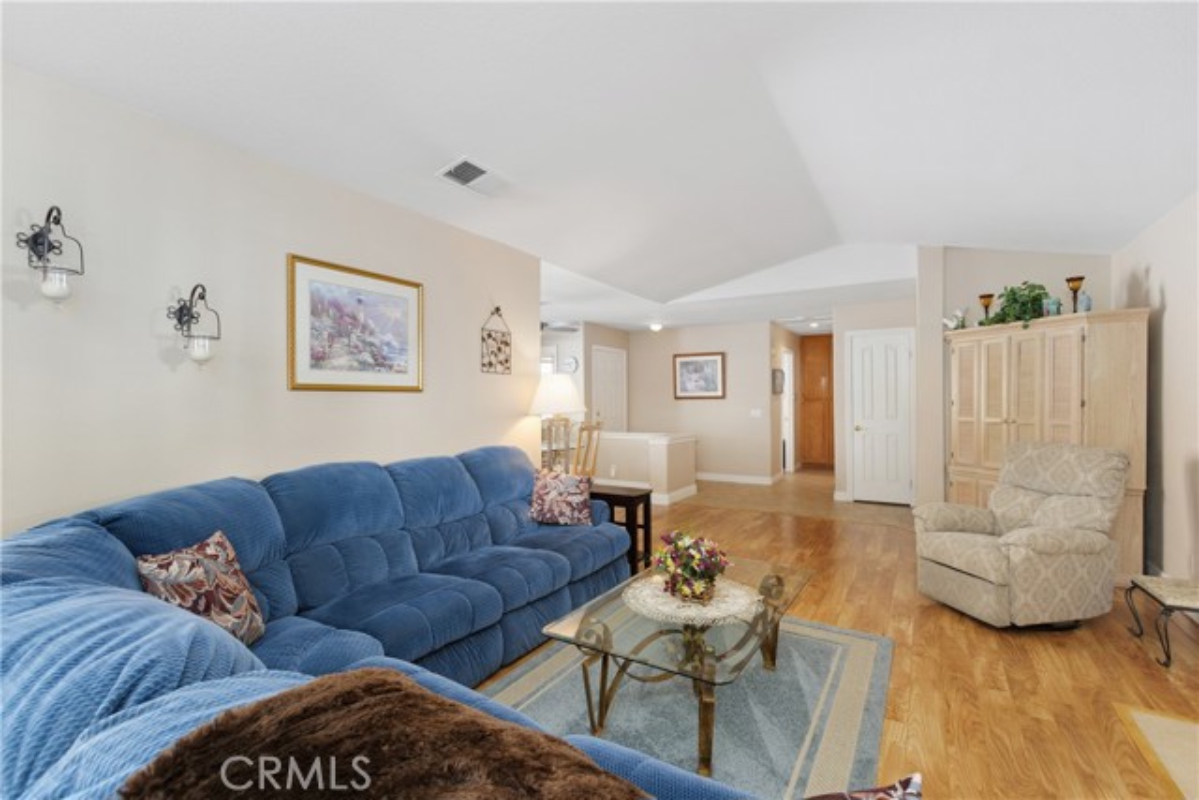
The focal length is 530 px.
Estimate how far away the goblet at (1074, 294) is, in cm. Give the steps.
Edges: (1074, 275), (1074, 313)
Actual size ~ 27.0 cm
Size in pixels = 313 - 275 = 38 px
Distance from the camera = focal length * actual size / size in pixels = 530 * 27.0 / 38 = 376.6 cm
